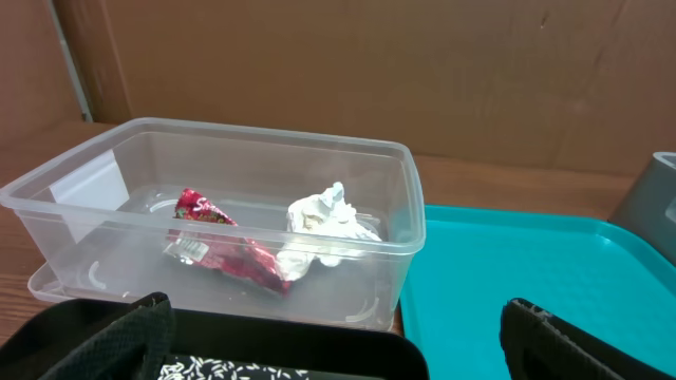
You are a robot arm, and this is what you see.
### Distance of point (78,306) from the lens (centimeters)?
24.5 centimeters

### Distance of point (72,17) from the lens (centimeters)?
58.9 centimeters

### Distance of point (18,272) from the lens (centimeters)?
32.2 centimeters

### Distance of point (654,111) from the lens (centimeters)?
54.7 centimeters

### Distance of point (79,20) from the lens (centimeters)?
59.0 centimeters

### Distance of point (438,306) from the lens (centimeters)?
31.6 centimeters

